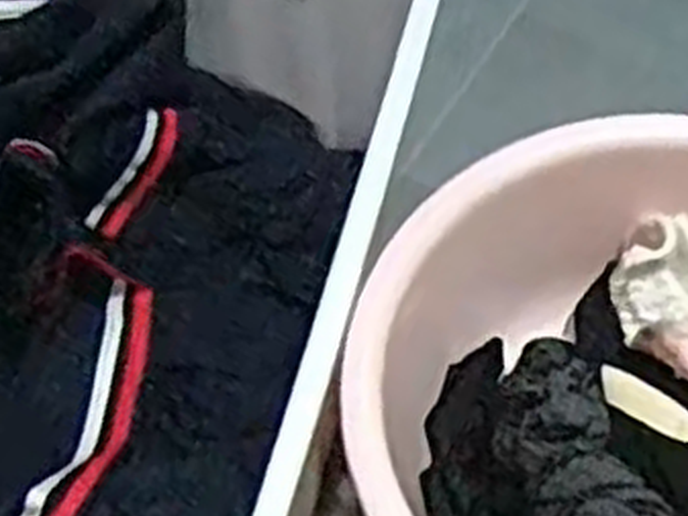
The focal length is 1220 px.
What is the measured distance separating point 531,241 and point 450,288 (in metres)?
0.07

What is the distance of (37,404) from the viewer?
0.81 m

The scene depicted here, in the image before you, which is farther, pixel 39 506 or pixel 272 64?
pixel 272 64

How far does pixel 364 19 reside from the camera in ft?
2.59

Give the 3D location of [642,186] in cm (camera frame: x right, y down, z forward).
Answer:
(20.0, -4.8, 81.3)

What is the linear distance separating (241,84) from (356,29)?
0.09 metres

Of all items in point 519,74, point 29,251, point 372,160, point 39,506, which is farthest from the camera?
point 519,74

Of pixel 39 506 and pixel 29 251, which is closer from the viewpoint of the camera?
pixel 39 506

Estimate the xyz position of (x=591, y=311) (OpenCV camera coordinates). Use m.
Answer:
(0.178, 0.038, 0.871)

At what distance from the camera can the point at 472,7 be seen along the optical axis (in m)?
1.02

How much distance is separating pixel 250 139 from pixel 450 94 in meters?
0.22

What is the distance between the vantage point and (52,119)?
2.586ft

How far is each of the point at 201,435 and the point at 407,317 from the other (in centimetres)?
15.0

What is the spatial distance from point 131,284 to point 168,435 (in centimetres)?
11.9

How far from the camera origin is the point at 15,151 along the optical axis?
2.528ft

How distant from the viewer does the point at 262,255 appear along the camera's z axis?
847mm

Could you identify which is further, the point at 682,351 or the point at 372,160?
the point at 682,351

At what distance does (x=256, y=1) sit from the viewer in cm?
78.6

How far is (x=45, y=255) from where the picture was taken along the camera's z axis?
31.54 inches

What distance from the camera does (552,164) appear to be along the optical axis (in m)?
0.77

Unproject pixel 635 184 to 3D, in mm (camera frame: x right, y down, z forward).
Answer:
(196, -49, 812)

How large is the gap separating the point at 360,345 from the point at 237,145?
0.621ft

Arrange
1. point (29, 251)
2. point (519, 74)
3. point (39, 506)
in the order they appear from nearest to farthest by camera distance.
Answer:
point (39, 506), point (29, 251), point (519, 74)
